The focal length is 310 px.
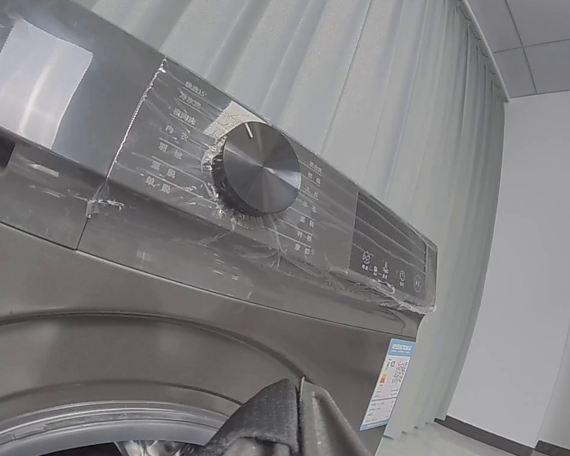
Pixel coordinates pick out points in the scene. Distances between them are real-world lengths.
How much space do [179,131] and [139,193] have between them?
43 millimetres

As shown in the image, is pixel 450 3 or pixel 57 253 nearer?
pixel 57 253

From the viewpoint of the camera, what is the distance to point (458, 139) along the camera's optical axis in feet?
5.62

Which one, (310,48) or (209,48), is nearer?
(209,48)

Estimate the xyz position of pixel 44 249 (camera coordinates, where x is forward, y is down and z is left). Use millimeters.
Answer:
(131, 11, 119)

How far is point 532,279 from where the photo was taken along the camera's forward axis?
1924mm

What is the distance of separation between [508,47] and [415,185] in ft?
6.37

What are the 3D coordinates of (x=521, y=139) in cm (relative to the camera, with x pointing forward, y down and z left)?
(231.7, -79.0, -211.6)

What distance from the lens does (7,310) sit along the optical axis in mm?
122

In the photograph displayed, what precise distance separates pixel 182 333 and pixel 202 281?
0.125ft

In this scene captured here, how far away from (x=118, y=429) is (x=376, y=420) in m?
0.29

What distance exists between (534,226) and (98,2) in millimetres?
2852

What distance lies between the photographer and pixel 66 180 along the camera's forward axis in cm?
13.2

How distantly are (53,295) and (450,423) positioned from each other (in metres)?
2.69

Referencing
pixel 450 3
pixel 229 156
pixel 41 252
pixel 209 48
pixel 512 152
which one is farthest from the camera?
pixel 512 152

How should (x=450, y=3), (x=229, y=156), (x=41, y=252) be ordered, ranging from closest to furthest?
(x=41, y=252) < (x=229, y=156) < (x=450, y=3)

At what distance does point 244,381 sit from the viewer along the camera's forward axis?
22.1cm

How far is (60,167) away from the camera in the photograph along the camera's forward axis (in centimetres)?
12.9

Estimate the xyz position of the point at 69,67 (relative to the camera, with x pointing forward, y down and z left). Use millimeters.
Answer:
(128, -81, 110)

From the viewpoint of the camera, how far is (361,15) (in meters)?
1.09

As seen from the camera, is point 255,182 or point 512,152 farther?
point 512,152

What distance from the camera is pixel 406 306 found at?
31.7 cm

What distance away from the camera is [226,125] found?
19.0 cm
